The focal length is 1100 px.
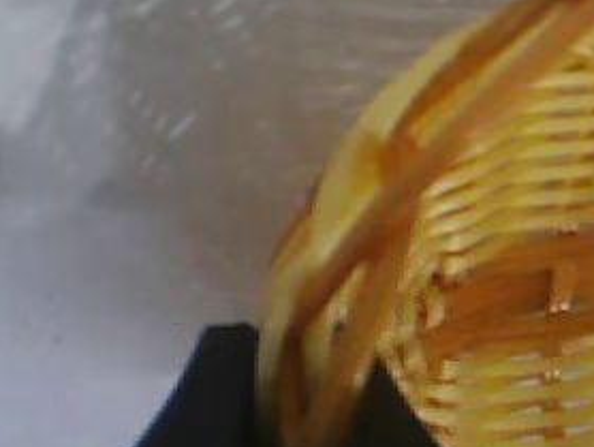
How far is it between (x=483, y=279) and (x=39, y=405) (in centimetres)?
7.1

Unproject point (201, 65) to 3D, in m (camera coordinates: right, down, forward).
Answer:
(-0.015, -0.025, 0.171)

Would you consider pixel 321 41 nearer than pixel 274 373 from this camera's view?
No

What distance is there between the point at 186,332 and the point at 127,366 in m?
0.011

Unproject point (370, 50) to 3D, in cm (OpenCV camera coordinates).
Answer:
(1.2, -2.9, 18.6)

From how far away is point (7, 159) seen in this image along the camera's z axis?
0.521 feet

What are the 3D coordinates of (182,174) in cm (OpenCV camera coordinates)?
(-1.8, -0.8, 17.4)

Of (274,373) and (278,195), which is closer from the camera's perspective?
(274,373)

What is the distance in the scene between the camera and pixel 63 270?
0.549ft

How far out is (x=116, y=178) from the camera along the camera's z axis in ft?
0.551

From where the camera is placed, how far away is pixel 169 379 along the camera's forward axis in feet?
0.596

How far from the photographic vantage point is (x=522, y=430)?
7.06 inches

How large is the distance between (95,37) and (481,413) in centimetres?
8.4

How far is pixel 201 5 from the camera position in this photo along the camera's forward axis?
16.8cm

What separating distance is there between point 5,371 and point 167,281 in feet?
0.093

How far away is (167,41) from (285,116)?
0.97 inches

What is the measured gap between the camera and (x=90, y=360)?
0.173m

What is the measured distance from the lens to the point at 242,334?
4.64 inches

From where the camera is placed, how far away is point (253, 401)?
0.103m

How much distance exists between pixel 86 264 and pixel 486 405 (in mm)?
66
